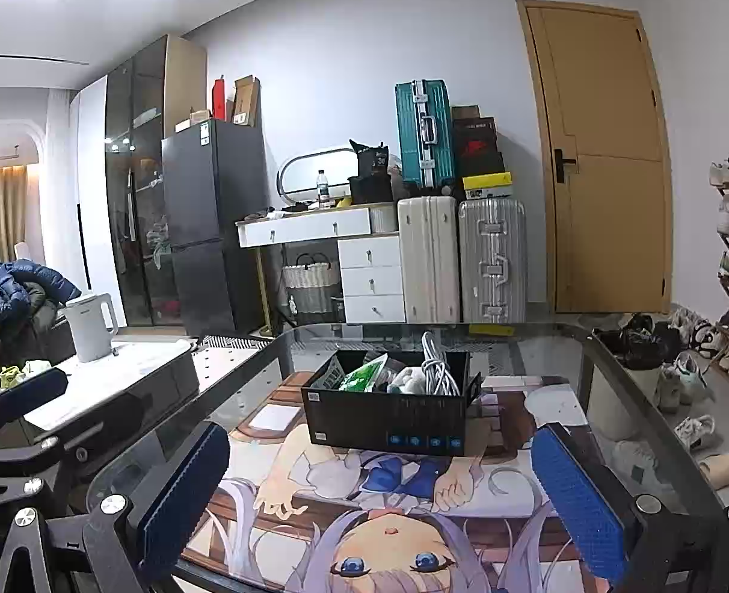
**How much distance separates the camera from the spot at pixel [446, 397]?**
Somewhere near 13.4 inches.

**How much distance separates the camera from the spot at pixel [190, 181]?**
Somewhere near 83.8 inches.

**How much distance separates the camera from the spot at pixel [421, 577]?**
Somewhere near 8.2 inches.

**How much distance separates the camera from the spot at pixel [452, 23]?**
Somewhere near 75.8 inches.

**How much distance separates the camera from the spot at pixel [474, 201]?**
Somewhere near 68.9 inches.

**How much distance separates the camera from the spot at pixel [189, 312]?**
Somewhere near 94.0 inches.

